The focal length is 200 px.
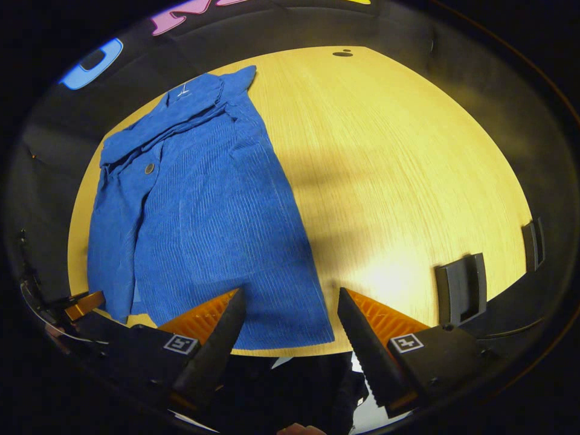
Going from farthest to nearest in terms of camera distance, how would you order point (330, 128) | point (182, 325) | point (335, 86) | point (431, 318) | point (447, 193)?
point (335, 86), point (330, 128), point (447, 193), point (431, 318), point (182, 325)

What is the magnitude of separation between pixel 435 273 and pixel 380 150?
0.153 metres

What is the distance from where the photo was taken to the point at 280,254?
15.7cm

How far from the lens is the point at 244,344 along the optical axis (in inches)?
5.26

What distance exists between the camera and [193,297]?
0.497ft

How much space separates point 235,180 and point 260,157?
3.9 centimetres

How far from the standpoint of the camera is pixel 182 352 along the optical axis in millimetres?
53

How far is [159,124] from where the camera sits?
27.3 centimetres

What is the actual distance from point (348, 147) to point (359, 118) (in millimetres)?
65

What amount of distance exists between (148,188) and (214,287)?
0.627 feet

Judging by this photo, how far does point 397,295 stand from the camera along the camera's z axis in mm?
132

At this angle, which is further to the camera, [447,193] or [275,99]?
[275,99]

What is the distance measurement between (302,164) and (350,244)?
0.338ft

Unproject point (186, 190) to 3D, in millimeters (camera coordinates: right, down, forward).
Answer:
(-122, -38, 202)

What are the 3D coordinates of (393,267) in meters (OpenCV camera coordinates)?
(0.088, 0.048, 0.141)

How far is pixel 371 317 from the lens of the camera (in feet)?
0.311

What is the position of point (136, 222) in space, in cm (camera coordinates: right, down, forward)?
(-19.0, 0.5, 18.3)

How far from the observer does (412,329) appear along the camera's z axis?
7.4 centimetres

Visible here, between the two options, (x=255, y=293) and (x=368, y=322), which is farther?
(x=255, y=293)

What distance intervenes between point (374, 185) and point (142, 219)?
271 mm

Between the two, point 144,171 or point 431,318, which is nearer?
point 431,318

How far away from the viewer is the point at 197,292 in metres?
0.153

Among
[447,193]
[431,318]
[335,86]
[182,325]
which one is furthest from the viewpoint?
[335,86]
